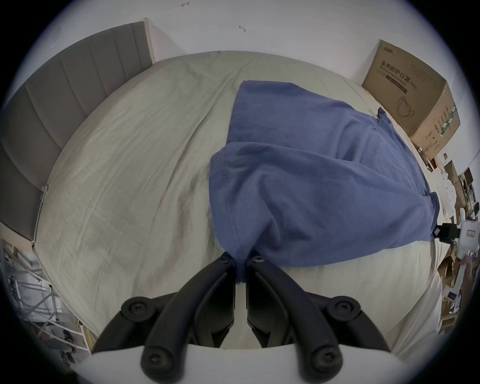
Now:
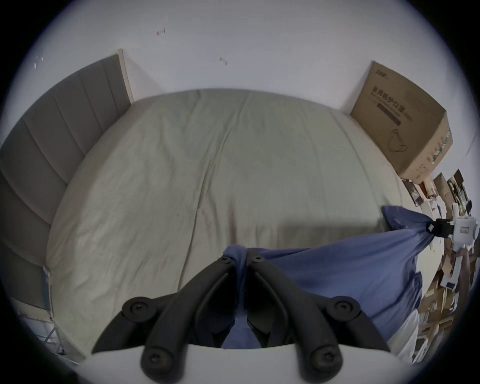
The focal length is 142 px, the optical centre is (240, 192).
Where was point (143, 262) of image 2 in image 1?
[159, 128]
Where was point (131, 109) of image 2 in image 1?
[154, 66]
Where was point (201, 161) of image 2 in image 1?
[227, 77]
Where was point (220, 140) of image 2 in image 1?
[243, 70]
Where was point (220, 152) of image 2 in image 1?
[243, 74]
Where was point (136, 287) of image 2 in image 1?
[142, 150]
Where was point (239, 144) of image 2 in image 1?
[259, 72]
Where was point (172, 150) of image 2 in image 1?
[199, 74]
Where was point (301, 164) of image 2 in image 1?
[314, 89]
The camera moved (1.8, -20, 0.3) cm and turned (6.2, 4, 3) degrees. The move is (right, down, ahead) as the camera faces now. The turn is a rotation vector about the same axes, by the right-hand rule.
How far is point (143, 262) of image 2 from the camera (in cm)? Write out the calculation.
In image 1: (159, 128)
Lens distortion: too large to triangulate
Depth by eye ~ 19.1 cm
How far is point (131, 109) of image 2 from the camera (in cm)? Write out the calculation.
In image 1: (154, 66)
Lens distortion: too large to triangulate
Depth by eye ~ 52.8 cm
